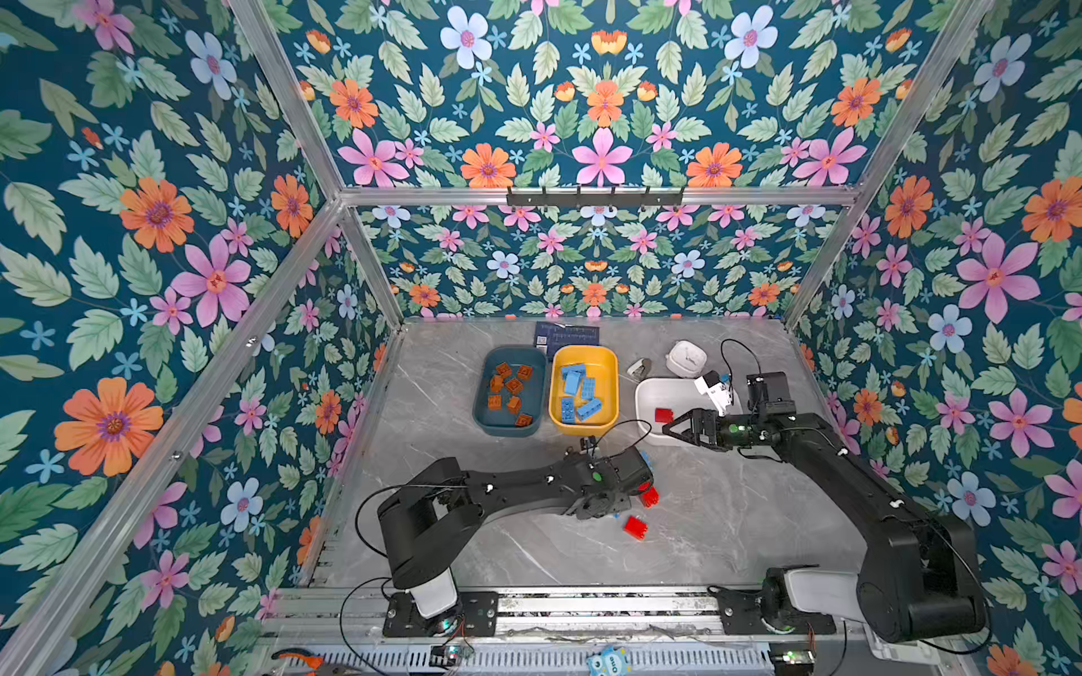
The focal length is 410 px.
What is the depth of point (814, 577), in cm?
59.1
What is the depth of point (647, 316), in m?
1.248
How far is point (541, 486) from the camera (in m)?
0.542
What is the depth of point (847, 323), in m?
1.021
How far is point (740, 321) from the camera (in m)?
1.223
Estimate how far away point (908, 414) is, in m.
0.853
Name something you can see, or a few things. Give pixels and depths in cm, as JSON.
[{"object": "red lego", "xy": [633, 526], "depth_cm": 85.3}, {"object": "dark blue card", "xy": [550, 336], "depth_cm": 116.3}, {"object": "white round device", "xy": [686, 359], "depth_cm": 108.6}, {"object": "small grey clip", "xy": [639, 370], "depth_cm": 108.5}]
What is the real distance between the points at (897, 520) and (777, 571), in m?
0.288
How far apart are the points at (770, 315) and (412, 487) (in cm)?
113.5
